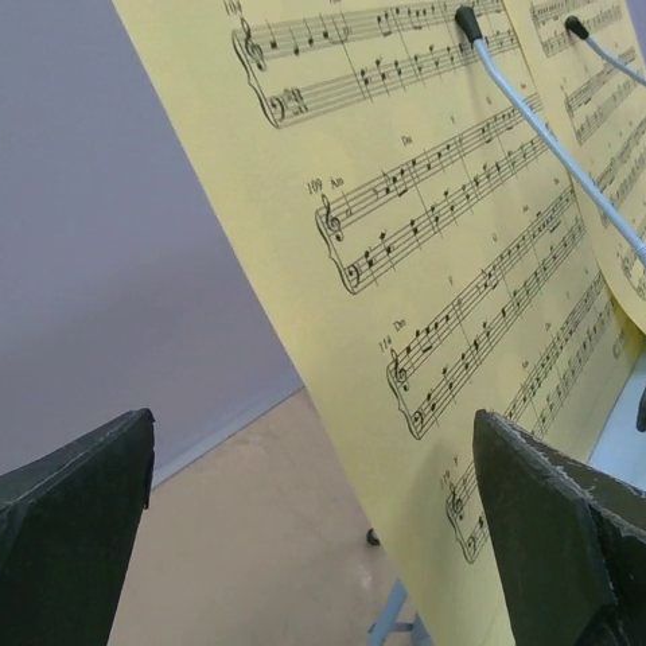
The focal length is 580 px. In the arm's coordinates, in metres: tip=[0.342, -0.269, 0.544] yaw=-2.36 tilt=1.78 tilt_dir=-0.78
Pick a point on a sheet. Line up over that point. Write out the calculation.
Sheet: pixel (395, 198)
Spot straight below the gripper: (311, 422)
Gap right in the picture ≈ 0.022 m
Gap up in the picture ≈ 0.047 m
Picture right, in the arm's axes = (cos(yaw), sin(yaw)) = (cos(-2.36), sin(-2.36)) = (-0.710, -0.704)
Picture up, in the arm's axes = (-sin(yaw), cos(yaw)) = (0.704, -0.710)
Move = gap right · picture right + gap up · picture up = 0.022 · (-0.710, -0.704) + 0.047 · (0.704, -0.710) = (0.017, -0.049) m
Goal = tip + move = (0.342, -0.269) + (0.017, -0.049) = (0.359, -0.318) m
Distance to move = √(0.017² + (-0.049)²) = 0.052 m
Already lined up (within 0.02 m)? 0.052 ≥ 0.02, so no
